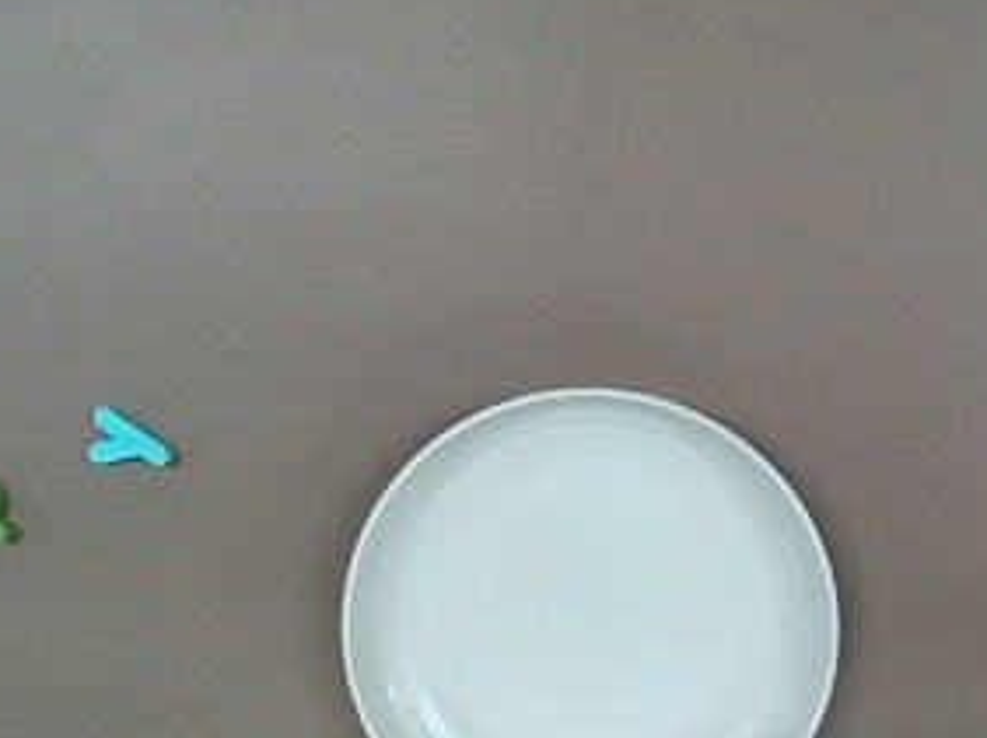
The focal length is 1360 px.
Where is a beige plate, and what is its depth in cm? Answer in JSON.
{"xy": [593, 624], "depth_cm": 56.0}
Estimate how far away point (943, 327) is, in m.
0.544
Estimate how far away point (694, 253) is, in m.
0.542
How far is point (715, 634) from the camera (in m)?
0.559
